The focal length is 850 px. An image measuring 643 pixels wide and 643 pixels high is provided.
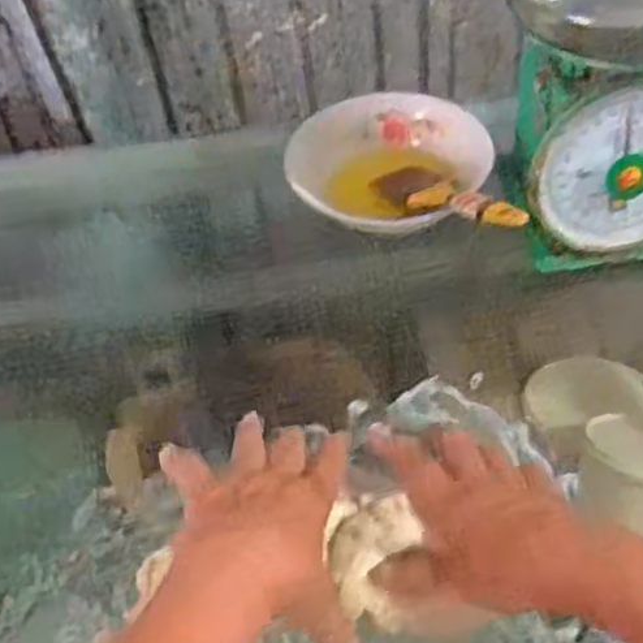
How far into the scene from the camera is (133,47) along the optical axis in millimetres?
996

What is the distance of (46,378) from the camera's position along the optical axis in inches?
48.61

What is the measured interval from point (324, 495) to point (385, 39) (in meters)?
0.727

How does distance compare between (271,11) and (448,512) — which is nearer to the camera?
(448,512)

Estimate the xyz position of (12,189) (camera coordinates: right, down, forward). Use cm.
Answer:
(-40.1, -17.2, 113.0)

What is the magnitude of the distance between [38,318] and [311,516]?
34.28 inches

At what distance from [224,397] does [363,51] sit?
0.536 metres

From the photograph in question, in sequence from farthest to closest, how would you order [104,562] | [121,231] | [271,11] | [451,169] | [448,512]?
[121,231] → [271,11] → [451,169] → [104,562] → [448,512]

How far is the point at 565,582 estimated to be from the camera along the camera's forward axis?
15.51 inches

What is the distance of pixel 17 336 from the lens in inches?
47.88

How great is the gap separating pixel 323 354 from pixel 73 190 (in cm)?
41.9

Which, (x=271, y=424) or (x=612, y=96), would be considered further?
(x=271, y=424)

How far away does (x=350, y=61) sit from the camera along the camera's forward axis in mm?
1058

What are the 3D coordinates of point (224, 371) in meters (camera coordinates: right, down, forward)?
(-0.142, 0.073, 1.265)

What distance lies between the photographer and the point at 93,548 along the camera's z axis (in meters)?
0.550

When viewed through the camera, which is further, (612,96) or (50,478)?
(50,478)

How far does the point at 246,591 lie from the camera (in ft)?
1.322

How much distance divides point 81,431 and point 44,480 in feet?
0.275

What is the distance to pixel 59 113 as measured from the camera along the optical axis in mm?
930

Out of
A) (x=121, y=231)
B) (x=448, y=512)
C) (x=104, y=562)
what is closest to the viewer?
(x=448, y=512)

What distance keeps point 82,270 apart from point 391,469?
81.0 cm

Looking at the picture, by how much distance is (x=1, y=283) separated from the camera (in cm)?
119.4

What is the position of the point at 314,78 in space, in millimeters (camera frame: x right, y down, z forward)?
(-8, -305, 1067)
